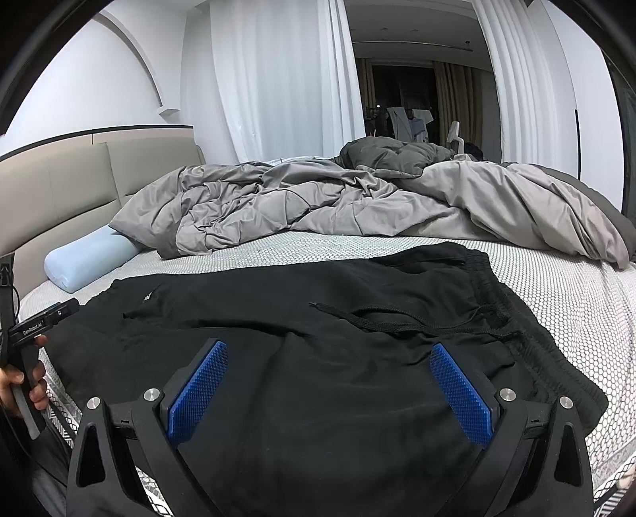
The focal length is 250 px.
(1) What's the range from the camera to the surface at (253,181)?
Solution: 90.3 cm
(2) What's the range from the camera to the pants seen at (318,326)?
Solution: 25.9 cm
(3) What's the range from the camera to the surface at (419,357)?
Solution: 20.8 cm
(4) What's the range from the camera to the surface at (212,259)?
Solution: 58.6 cm
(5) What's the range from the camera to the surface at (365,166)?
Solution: 72.8 cm
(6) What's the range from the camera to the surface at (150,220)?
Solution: 73.9 cm
